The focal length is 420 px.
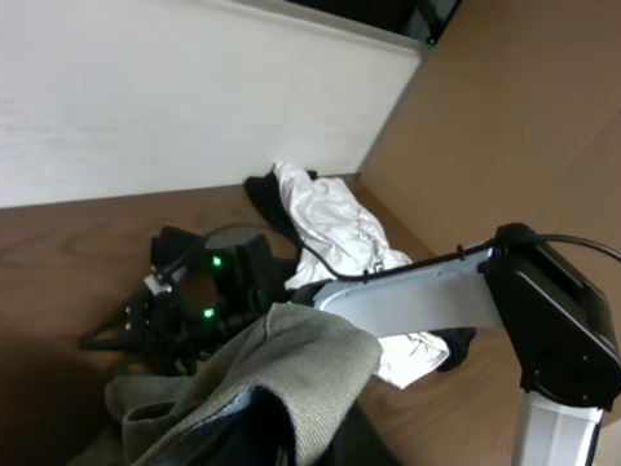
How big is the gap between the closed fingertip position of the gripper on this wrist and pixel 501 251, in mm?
282

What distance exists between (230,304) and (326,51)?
0.577m

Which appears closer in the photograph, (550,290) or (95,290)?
(550,290)

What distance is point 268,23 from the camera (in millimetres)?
698

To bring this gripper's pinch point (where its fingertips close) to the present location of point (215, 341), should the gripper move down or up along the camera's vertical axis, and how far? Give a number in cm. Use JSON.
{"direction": "down", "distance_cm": 8.6}

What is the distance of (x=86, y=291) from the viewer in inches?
23.23

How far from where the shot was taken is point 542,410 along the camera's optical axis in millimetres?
329

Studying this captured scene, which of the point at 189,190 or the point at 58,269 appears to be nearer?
the point at 58,269

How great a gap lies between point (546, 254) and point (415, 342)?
458 millimetres

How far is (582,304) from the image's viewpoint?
32.5 centimetres

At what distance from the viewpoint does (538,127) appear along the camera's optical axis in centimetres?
85.6

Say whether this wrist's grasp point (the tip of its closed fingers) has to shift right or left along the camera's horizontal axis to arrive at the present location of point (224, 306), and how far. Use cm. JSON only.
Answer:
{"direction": "left", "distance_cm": 9.4}

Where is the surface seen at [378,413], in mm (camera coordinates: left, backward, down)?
(-105, -645, 278)

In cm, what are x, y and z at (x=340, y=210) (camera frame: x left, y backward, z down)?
(-7.3, -100.8, -5.4)

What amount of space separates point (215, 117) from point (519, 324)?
0.631 metres

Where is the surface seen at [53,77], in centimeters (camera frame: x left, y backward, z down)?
(34.1, -55.0, -20.7)

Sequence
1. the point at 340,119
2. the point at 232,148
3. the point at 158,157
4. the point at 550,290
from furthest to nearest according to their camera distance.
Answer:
1. the point at 340,119
2. the point at 232,148
3. the point at 158,157
4. the point at 550,290

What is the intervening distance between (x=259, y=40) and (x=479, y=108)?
524 mm

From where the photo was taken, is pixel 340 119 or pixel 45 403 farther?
pixel 340 119

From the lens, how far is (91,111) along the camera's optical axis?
2.017 feet

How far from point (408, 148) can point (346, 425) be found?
109.1 centimetres

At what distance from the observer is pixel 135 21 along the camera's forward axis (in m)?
0.566

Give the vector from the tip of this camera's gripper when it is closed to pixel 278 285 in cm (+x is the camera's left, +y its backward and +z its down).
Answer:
(3.4, -37.8, 2.5)

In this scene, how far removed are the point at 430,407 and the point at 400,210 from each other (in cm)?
56.0

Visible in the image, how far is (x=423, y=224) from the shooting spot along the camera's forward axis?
108.2 cm

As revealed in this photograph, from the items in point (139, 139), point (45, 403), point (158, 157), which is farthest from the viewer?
point (158, 157)

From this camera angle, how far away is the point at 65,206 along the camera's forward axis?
688 millimetres
